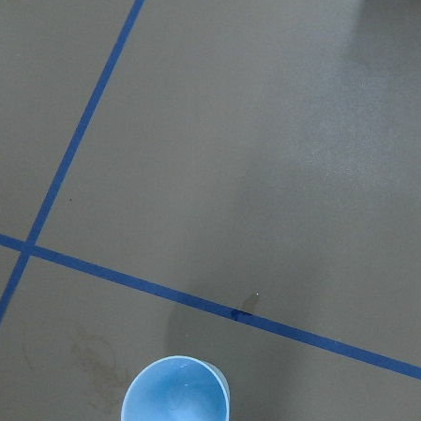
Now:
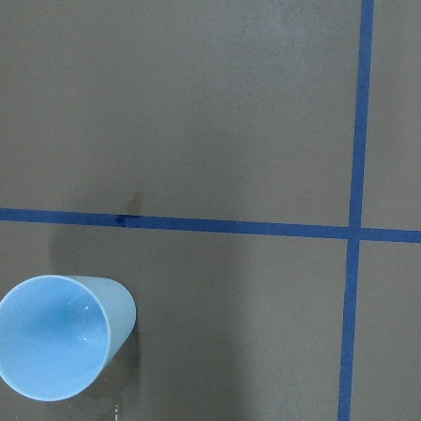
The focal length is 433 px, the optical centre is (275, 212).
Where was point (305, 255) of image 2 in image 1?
[391, 388]
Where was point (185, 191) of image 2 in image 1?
[296, 303]
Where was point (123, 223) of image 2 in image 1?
[236, 317]
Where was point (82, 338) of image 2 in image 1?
[172, 414]
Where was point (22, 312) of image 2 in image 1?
[146, 381]
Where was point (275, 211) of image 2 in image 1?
[371, 340]
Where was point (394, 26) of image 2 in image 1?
out of view
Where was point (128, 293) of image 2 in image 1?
[227, 383]
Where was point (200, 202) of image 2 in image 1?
[307, 316]
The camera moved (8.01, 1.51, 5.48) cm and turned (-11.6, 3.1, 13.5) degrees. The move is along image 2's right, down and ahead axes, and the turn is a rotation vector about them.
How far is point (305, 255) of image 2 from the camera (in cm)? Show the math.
In image 1: (391, 388)
Lens distortion: small
With the camera's turn undone = (391, 388) rotated by (11.6, -3.1, -13.5) degrees = (386, 265)
Disparity in x = 386 - 305 = 81 px
Pixels from centre = 386 - 275 = 111 px
Depth = (focal length * move right - pixels from centre * move ahead) / disparity = (433 * 8.01 - 111 * 5.48) / 81 = (3468.33 - 608.28) / 81 = 2860.05 / 81 = 35.3 cm
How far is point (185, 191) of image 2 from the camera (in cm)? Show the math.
In image 1: (296, 303)
Lens distortion: small
With the camera's turn undone = (296, 303) rotated by (11.6, -3.1, -13.5) degrees = (283, 210)
Disparity in x = 283 - 185 = 98 px
Pixels from centre = 283 - 275 = 8 px
Depth = (focal length * move right - pixels from centre * move ahead) / disparity = (433 * 8.01 - 8 * 5.48) / 98 = (3468.33 - 43.84) / 98 = 3424.49 / 98 = 34.9 cm
